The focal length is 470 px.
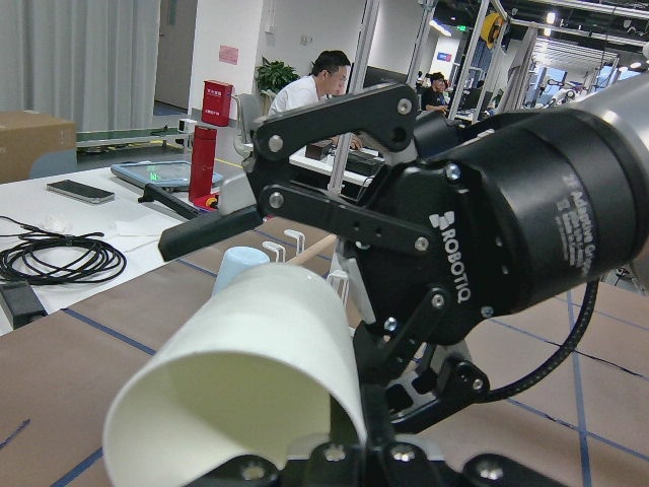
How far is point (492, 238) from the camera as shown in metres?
0.181

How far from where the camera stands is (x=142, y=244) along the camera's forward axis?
108.2 centimetres

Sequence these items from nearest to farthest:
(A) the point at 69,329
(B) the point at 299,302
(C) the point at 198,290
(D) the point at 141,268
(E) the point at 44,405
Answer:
1. (B) the point at 299,302
2. (E) the point at 44,405
3. (A) the point at 69,329
4. (C) the point at 198,290
5. (D) the point at 141,268

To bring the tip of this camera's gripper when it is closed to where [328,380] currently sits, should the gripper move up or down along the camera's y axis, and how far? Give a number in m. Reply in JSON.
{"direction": "up", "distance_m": 0.021}

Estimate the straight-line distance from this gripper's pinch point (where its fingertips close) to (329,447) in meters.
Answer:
0.048

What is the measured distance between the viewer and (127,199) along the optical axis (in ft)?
4.297

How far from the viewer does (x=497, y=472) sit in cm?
10.3

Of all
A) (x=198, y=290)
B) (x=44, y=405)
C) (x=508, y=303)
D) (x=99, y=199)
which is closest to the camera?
(x=508, y=303)

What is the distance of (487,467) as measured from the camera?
0.106 metres

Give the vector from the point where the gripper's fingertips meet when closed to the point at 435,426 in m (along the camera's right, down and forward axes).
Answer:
(0.128, 0.178, 0.451)

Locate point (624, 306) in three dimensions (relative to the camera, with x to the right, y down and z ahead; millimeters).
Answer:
(711, 147, 1122)

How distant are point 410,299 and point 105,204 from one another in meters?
1.232

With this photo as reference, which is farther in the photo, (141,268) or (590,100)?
(141,268)

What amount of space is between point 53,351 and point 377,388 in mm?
575

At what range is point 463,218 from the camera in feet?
0.618

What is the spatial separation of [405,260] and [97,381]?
1.664 ft

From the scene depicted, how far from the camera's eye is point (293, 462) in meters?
0.119

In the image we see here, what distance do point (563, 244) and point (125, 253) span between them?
1001 mm

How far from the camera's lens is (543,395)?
2.380 feet

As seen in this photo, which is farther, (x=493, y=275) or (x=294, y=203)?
(x=493, y=275)

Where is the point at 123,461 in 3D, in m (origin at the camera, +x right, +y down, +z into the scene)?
(-0.060, 0.064, 0.139)

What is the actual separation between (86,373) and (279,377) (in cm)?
46.8

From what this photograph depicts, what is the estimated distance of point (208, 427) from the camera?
17.2cm

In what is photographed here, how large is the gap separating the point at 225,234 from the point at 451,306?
98mm

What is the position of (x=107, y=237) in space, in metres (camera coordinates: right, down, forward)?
(-0.500, -0.017, 1.073)

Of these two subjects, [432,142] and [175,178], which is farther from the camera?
[175,178]

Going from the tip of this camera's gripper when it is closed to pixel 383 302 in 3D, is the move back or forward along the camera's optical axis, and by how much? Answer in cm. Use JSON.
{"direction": "forward", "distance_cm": 3.3}
